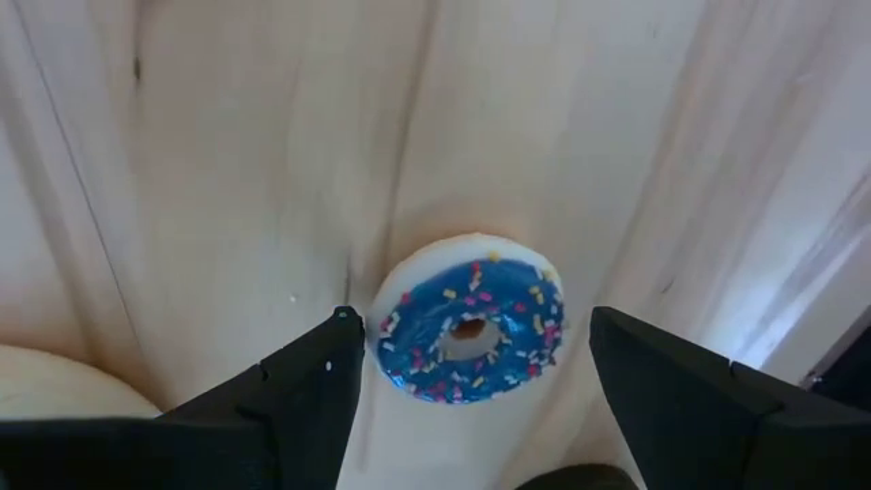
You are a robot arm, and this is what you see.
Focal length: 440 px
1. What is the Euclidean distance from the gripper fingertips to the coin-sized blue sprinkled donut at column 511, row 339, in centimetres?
Roughly 1.0 cm.
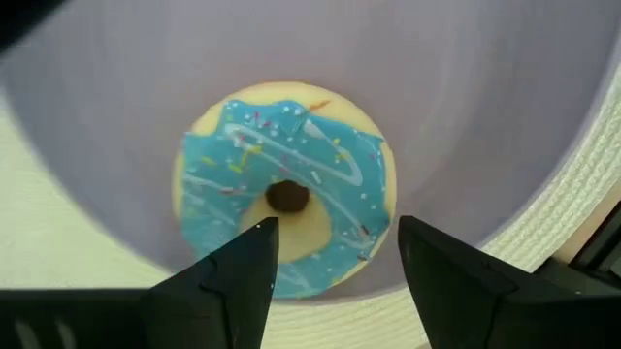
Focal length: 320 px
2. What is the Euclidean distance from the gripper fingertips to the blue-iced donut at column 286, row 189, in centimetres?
Roughly 2.5 cm.
